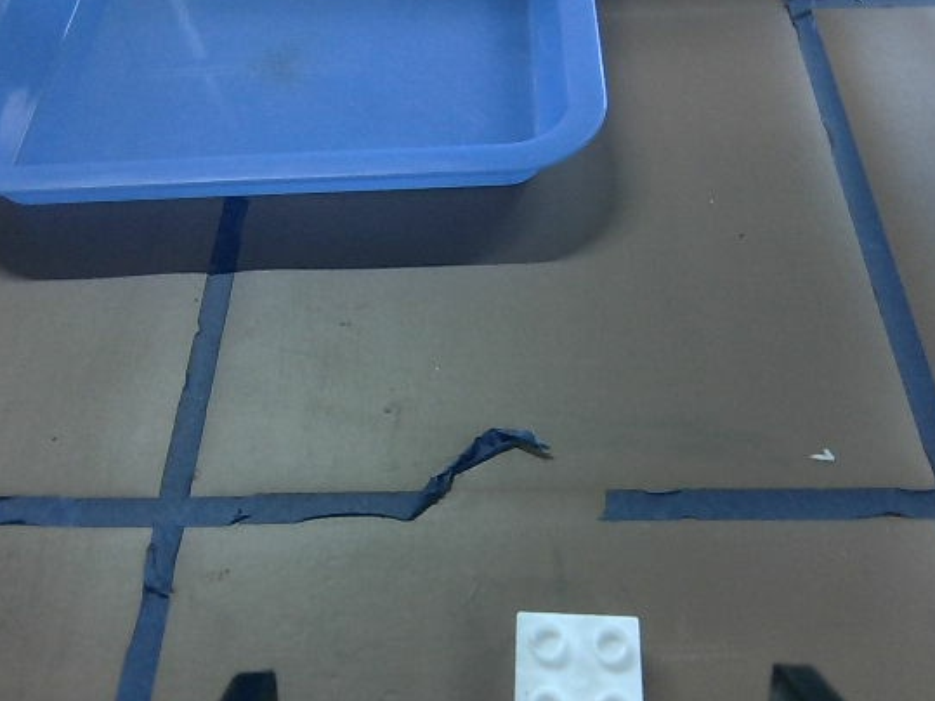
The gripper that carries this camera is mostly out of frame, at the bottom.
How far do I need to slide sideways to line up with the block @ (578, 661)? 1.8 cm to the right
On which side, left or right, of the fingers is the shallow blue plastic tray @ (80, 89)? Left
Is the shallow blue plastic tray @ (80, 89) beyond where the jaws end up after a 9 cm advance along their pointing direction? Yes
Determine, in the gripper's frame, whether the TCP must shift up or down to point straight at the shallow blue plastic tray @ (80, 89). Up
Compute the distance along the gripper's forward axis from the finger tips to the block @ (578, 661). 4.2 cm
